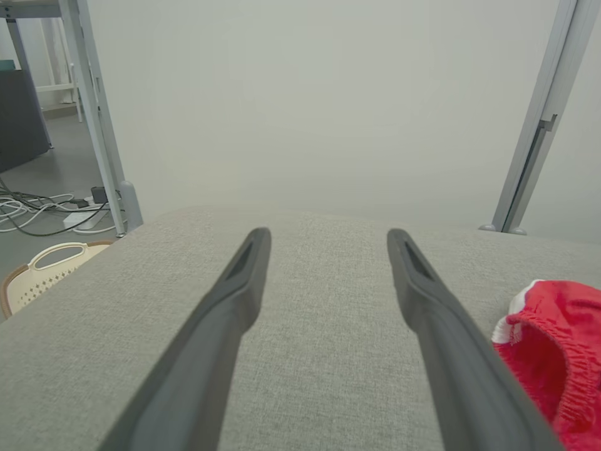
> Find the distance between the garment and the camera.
Approximately 173 mm.
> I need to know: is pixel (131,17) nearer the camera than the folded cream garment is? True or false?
Can't see any folded cream garment.
